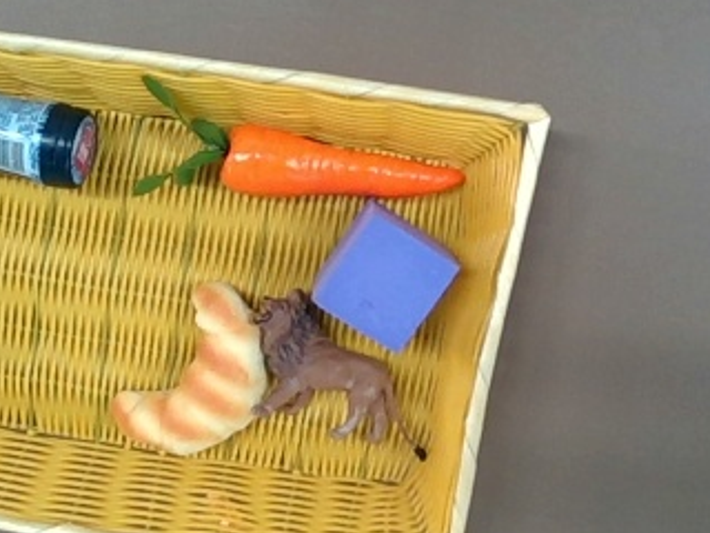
To list the purple block located at (387, 272) after the carrot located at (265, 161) when naming things across the image from one edge to the other, which edge, right or left, do you begin at?
Answer: Left
If the image were spun half a turn in its own plane, would the carrot lie to the right or left of the purple block located at (387, 272)?
Answer: Right
